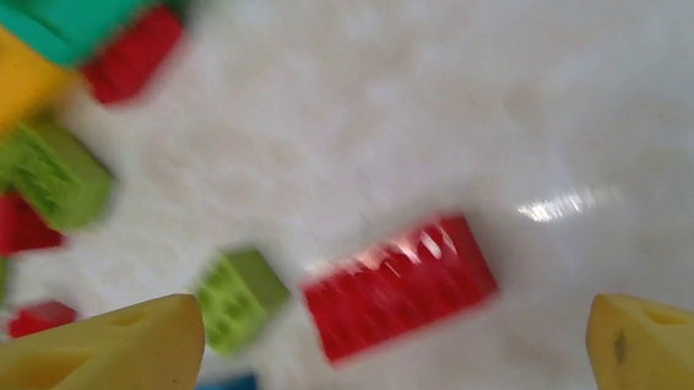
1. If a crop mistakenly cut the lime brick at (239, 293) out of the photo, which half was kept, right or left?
Right.
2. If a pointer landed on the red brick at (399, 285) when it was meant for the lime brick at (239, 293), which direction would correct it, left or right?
Left.
